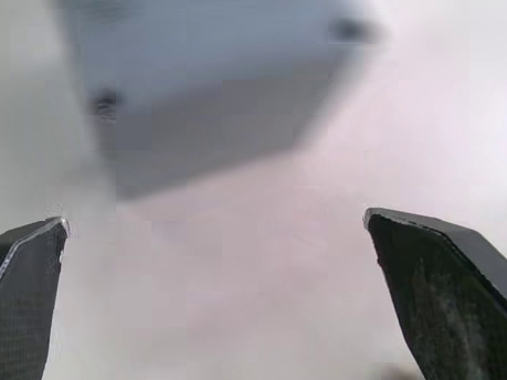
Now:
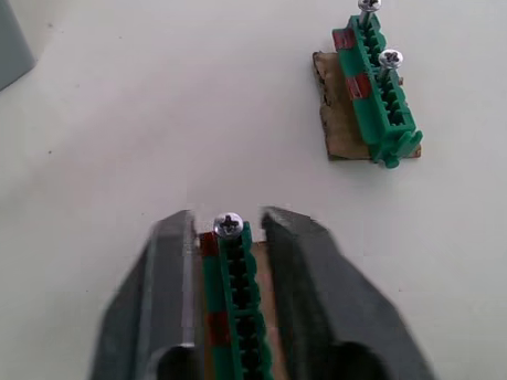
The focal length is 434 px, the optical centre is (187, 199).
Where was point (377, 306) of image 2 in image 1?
on the gripper
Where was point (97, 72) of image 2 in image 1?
[356, 169]
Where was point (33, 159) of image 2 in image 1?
[283, 231]
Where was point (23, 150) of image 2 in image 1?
[276, 219]
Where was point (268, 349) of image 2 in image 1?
on the gripper
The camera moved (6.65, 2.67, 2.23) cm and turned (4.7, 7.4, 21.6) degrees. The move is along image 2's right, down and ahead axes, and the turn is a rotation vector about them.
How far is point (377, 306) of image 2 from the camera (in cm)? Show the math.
Same point in image 1: it moves with the camera, so can't triangulate
Estimated depth ~ 6.4 cm
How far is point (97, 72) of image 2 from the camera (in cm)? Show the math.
Same point in image 1: (356, 169)
Lens distortion: small
With the camera's turn undone = (356, 169) rotated by (-4.7, -7.4, -21.6) degrees = (279, 157)
Disparity in x = 279 - 97 = 182 px
Pixels from centre = 279 - 187 = 92 px
Depth = (focal length * move right - pixels from centre * move ahead) / disparity = (434 * 6.65 - 92 * 2.23) / 182 = (2886.1 - 205.16) / 182 = 2680.94 / 182 = 14.7 cm
